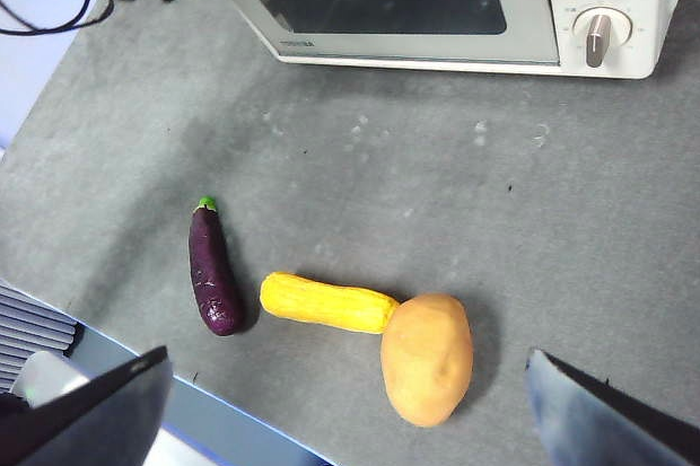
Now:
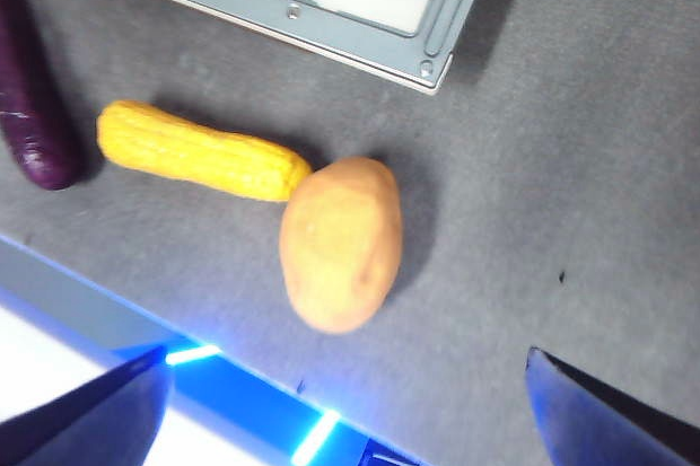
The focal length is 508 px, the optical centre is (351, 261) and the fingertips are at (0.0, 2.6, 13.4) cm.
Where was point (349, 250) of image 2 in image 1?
[431, 349]
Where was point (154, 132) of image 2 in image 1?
[297, 288]
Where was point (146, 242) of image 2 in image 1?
[280, 373]
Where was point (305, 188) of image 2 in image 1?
[399, 311]
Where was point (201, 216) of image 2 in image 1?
[323, 351]
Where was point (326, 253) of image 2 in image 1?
[414, 351]
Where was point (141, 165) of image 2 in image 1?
[286, 311]
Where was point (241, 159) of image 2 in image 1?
[354, 301]
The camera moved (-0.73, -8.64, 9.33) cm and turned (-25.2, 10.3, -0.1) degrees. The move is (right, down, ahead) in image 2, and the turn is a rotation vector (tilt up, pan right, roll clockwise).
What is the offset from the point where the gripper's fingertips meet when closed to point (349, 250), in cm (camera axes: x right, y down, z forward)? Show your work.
Match in image 1: (431, 349)
Lens distortion: small
With the camera's turn undone = (431, 349) rotated by (25.2, -10.3, 0.1) degrees = (338, 121)
Shift in y = 121 − 250 = -129 px
Pixels from centre = 121 − 261 = -140 px
Depth = (focal length × move down − pixels from centre × move ahead) ÷ shift = (508 × (-8.64) − (-140) × 9.33) ÷ (-129) = (-4389.12 − (-1306.2)) ÷ (-129) = -3082.92 ÷ (-129) = 23.9 cm
Right of the camera = (x − centre x) × depth ÷ focal length = (349 − 351) × 23.9 ÷ 508 = -0.1 cm
Down from the camera = (y − centre y) × depth ÷ focal length = (250 − 261) × 23.9 ÷ 508 = -0.5 cm
Offset = (right, down, depth) − fingertips = (-0.1, -0.5, 23.9) − (0.0, 2.6, 13.4) = (-0.1, -3.1, 10.5) cm
Between the fingers? no
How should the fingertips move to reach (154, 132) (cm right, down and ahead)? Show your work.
Match in image 1: (297, 288)
Lens distortion: small
With the camera's turn undone = (297, 288) rotated by (25.2, -10.3, 0.1) degrees = (192, 50)
Shift in y = 50 − 132 = -82 px
Pixels from centre = 50 − 261 = -211 px
Depth = (focal length × move down − pixels from centre × move ahead) ÷ shift = (508 × (-8.64) − (-211) × 9.33) ÷ (-82) = (-4389.12 − (-1968.63)) ÷ (-82) = -2420.49 ÷ (-82) = 29.5 cm
Right of the camera = (x − centre x) × depth ÷ focal length = (154 − 351) × 29.5 ÷ 508 = -11.4 cm
Down from the camera = (y − centre y) × depth ÷ focal length = (132 − 261) × 29.5 ÷ 508 = -7.5 cm
Offset = (right, down, depth) − fingertips = (-11.4, -7.5, 29.5) − (0.0, 2.6, 13.4) = (-11.4, -10.1, 16.1) cm
Between the fingers? no
